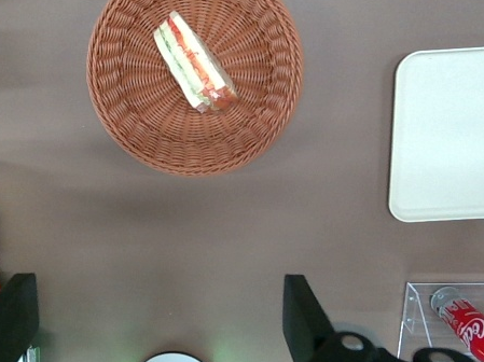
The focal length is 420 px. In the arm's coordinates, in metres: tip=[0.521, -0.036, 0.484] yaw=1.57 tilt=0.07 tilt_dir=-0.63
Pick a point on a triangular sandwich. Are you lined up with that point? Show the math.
Triangular sandwich: pixel (194, 64)
Spot straight below the gripper: (198, 111)
Offset right in the image ≈ -0.001 m
Offset up in the image ≈ 0.072 m
Image right, in the arm's axes = (cos(yaw), sin(yaw)) = (cos(1.57), sin(1.57)) = (0.001, 1.000)
Image up, in the arm's axes = (-sin(yaw), cos(yaw)) = (-1.000, 0.001)
Move = offset right × image right + offset up × image up = -0.001 × (0.001, 1.000) + 0.072 × (-1.000, 0.001) = (-0.072, -0.001) m
Target = tip + move = (0.521, -0.036) + (-0.072, -0.001) = (0.449, -0.037) m
Distance to move = √((-0.072)² + (-0.001)²) = 0.072 m
Lined up (within 0.02 m)? 0.072 ≥ 0.02, so no
